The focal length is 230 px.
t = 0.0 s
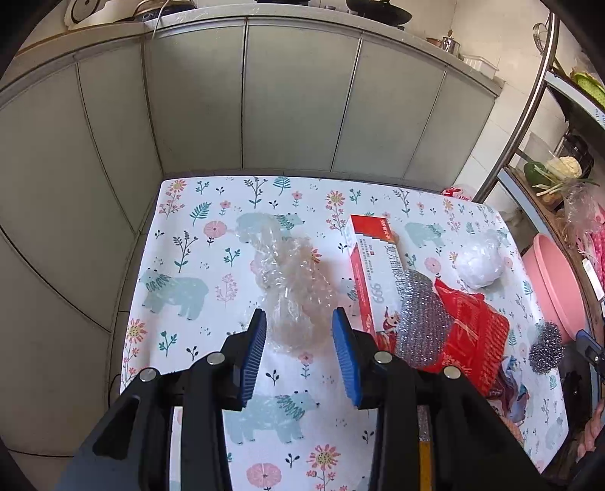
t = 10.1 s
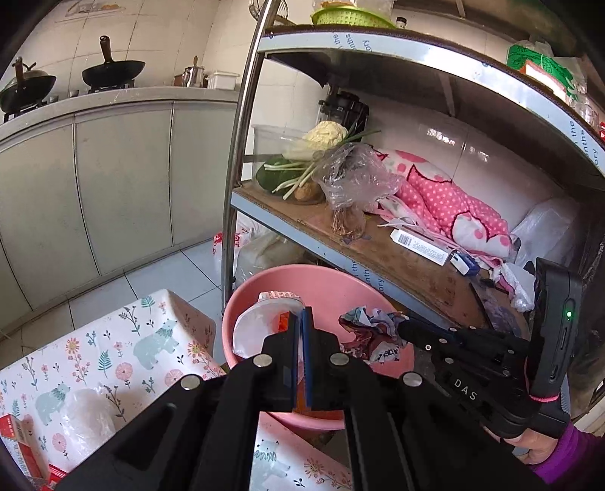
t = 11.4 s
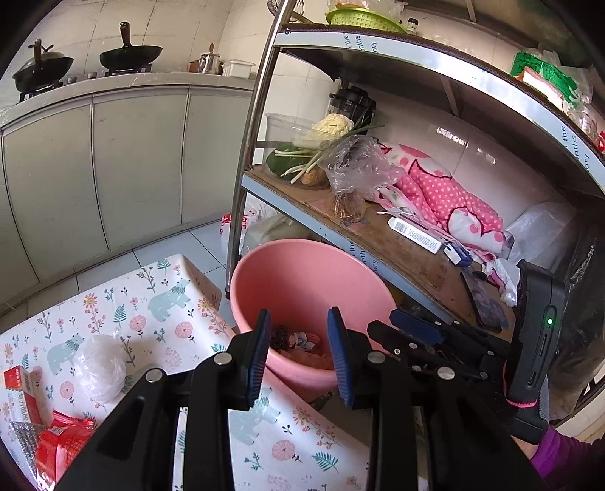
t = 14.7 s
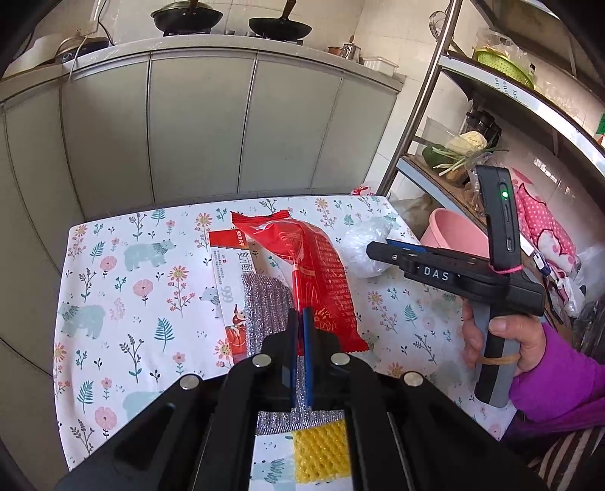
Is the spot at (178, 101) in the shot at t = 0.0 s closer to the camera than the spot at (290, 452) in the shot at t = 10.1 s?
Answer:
no
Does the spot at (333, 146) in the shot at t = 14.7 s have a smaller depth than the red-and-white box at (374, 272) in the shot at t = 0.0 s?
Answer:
no
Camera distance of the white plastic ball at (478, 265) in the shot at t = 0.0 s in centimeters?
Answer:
approx. 19.8 centimeters
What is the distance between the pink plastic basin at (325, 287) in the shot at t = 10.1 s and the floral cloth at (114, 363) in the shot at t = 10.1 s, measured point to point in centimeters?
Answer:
approx. 30.3 centimeters
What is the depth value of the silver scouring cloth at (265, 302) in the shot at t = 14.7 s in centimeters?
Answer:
approx. 17.9 centimeters
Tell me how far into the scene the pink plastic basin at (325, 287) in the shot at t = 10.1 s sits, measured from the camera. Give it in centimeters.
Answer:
approx. 34.4 centimeters
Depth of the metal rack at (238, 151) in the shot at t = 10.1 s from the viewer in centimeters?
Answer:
approx. 50.0 centimeters
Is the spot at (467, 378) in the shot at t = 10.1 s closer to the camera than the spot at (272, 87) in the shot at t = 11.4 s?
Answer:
yes
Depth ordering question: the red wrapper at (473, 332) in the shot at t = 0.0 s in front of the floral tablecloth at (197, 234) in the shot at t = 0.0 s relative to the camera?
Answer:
yes
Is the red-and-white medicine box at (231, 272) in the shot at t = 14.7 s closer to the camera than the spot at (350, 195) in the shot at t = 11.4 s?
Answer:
yes
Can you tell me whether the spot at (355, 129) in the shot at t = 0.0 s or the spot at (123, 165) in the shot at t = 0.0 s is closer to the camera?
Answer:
the spot at (123, 165) in the shot at t = 0.0 s
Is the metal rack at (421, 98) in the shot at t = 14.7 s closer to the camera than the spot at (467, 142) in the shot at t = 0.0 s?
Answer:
yes
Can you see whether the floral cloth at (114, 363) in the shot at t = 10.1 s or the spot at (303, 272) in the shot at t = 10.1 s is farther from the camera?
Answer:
the spot at (303, 272) in the shot at t = 10.1 s
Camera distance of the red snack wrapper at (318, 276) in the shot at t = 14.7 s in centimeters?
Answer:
approx. 15.1 centimeters
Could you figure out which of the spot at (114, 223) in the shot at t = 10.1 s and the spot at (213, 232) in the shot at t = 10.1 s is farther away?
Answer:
the spot at (213, 232) in the shot at t = 10.1 s
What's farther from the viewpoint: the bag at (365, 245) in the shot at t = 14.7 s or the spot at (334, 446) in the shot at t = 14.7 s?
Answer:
the bag at (365, 245) in the shot at t = 14.7 s
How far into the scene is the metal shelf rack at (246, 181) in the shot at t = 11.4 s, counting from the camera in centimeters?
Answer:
approx. 57.9 centimeters
